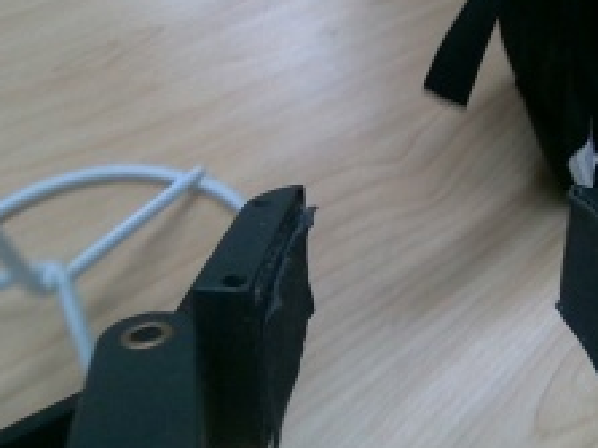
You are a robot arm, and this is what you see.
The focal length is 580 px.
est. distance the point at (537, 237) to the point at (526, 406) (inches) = 2.8
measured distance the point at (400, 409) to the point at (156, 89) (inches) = 7.7
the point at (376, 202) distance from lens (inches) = 9.5
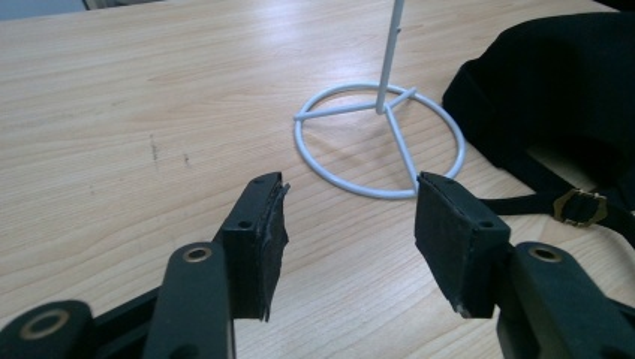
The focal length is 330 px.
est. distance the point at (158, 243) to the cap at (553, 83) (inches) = 11.1
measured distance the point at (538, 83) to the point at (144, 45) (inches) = 14.5
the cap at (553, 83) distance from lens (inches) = 8.9
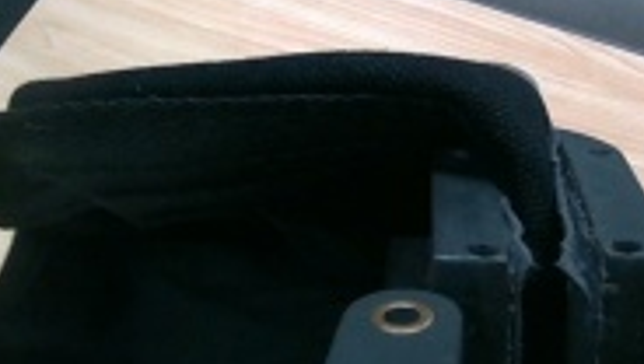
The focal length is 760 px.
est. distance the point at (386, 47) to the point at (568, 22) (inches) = 47.7
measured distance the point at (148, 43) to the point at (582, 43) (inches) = 10.6
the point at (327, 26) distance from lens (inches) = 18.9
